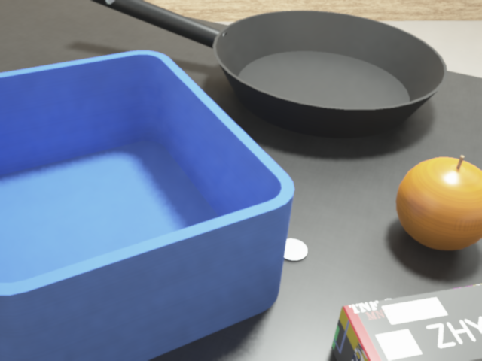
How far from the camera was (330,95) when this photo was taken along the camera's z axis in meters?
0.57

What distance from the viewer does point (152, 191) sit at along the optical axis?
431mm

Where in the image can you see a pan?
[314,67]

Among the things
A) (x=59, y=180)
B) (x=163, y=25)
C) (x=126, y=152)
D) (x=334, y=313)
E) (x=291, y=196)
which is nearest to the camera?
(x=291, y=196)

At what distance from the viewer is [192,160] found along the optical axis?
16.91 inches

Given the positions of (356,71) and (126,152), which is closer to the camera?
(126,152)

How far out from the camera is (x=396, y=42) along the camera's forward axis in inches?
24.61

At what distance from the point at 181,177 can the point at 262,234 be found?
162 mm

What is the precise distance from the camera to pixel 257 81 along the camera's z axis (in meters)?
0.59

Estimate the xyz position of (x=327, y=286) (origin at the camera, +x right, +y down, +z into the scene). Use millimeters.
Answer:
(58, 72, 365)

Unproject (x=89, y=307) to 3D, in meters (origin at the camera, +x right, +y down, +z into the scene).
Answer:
(-0.073, 0.062, 0.264)

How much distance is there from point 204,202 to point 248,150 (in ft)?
0.32

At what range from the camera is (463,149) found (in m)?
0.51

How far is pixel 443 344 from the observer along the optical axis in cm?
28.5

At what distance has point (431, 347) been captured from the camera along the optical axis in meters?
0.28

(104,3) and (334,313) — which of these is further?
(104,3)

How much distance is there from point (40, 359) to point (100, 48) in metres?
0.45

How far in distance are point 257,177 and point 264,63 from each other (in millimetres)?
319
